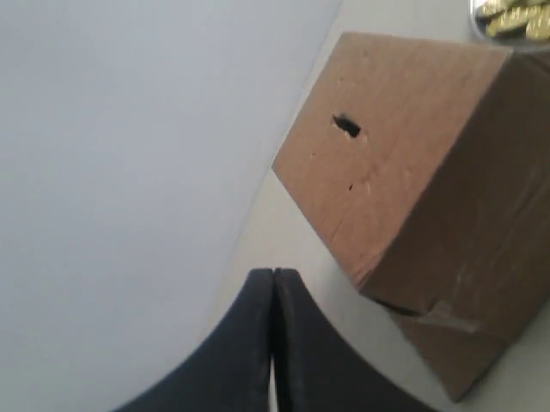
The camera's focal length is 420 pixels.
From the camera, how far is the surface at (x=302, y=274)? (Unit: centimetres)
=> It's roughly 48.3 cm from the lens.
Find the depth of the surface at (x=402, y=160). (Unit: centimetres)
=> It's roughly 21.5 cm from the lens.
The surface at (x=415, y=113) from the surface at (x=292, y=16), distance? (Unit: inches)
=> About 19.5 in.
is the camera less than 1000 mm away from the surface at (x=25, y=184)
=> yes
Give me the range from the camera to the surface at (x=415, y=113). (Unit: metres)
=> I'd say 0.220 m.
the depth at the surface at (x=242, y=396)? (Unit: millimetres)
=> About 61 mm.
